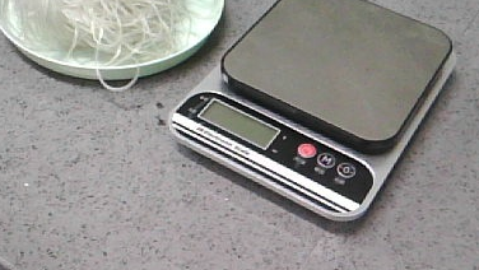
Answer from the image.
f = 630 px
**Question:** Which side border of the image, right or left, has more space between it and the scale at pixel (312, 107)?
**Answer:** Left.

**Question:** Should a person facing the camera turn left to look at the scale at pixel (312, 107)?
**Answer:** Yes.

